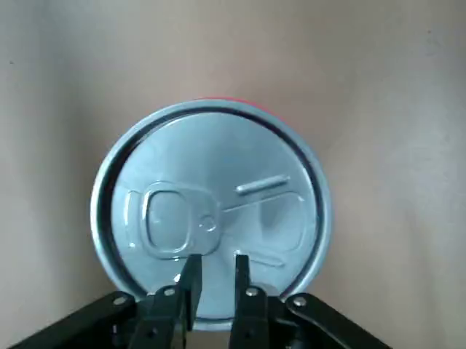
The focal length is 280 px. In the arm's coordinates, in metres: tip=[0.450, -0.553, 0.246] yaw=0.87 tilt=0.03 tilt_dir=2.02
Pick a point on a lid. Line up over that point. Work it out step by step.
Lid: at (211, 178)
Spot straight below the gripper: (222, 244)
Gap right in the image: about -0.007 m
Gap up in the image: about 0.047 m
Image right, in the arm's axes = (cos(yaw), sin(yaw)) = (cos(0.87), sin(0.87)) = (0.645, 0.764)
Image up, in the arm's axes = (-sin(yaw), cos(yaw)) = (-0.764, 0.645)
Move = gap right * image right + gap up * image up = -0.007 * (0.645, 0.764) + 0.047 * (-0.764, 0.645) = (-0.040, 0.025) m
Goal = tip + move = (0.450, -0.553) + (-0.040, 0.025) = (0.410, -0.528) m
Distance to move = sqrt((-0.040)^2 + 0.025^2) = 0.047 m
Lined up already (within 0.02 m)? 0.047 >= 0.02, so no
